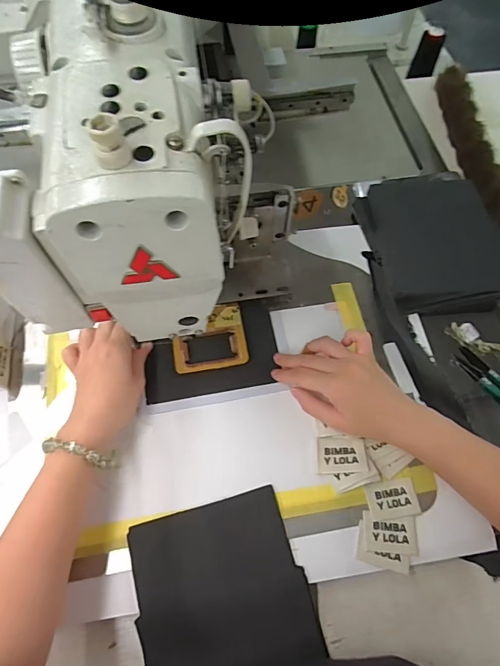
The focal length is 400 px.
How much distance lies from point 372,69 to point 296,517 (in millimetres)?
725

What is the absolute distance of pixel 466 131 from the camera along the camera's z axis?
603 millimetres

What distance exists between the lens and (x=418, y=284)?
47.3 centimetres

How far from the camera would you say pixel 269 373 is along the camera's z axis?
439 millimetres

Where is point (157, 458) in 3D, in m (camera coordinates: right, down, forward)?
(-0.094, 0.127, 0.407)

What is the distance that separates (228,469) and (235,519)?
0.152 feet

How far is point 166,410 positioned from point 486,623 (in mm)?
364

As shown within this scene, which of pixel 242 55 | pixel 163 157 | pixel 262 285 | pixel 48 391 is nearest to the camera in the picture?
pixel 163 157

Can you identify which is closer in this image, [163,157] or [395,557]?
[163,157]

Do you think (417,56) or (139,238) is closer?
(139,238)

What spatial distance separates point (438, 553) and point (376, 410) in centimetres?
14.5

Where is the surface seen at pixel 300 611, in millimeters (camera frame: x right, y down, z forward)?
(44, 242, 349)

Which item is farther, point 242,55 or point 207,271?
point 242,55

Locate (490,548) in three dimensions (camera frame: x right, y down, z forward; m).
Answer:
(0.228, 0.205, 0.381)

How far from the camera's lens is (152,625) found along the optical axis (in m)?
0.35

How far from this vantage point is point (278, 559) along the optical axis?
0.37 m

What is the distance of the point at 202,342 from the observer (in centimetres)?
45.9

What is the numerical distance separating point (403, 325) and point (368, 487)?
188 millimetres

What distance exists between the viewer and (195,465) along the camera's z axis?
0.41 metres

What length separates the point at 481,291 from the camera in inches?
18.51

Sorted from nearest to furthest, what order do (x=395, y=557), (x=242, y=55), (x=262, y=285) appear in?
(x=395, y=557) → (x=262, y=285) → (x=242, y=55)

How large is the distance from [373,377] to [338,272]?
0.512 feet

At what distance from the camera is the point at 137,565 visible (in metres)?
0.37
